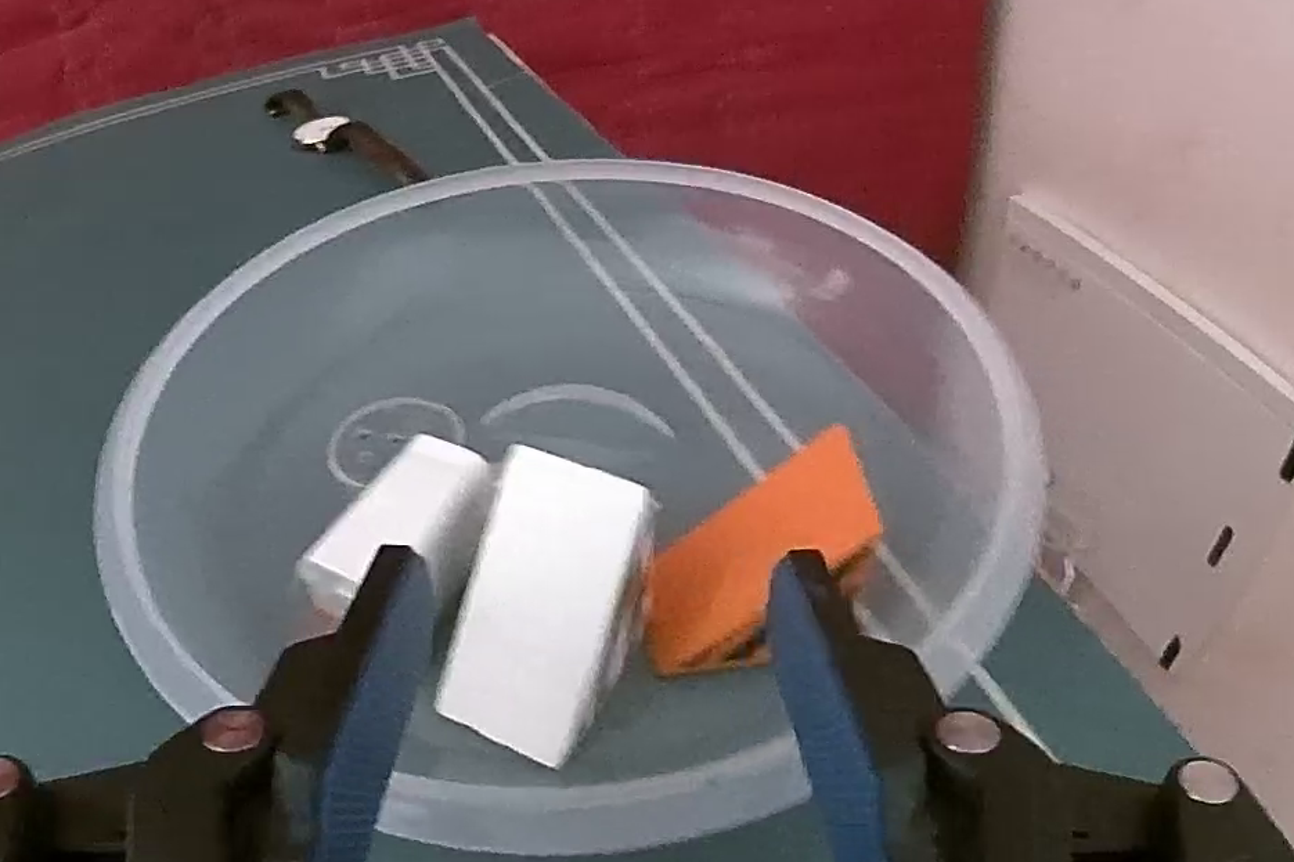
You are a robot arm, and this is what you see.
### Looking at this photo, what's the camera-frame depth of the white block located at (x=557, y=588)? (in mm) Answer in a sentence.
The estimated depth of the white block located at (x=557, y=588) from the camera is 158mm.

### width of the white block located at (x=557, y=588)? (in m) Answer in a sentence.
The estimated width of the white block located at (x=557, y=588) is 0.035m.

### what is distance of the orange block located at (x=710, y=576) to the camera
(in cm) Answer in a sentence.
Relative to the camera, the orange block located at (x=710, y=576) sits at a depth of 17.4cm.

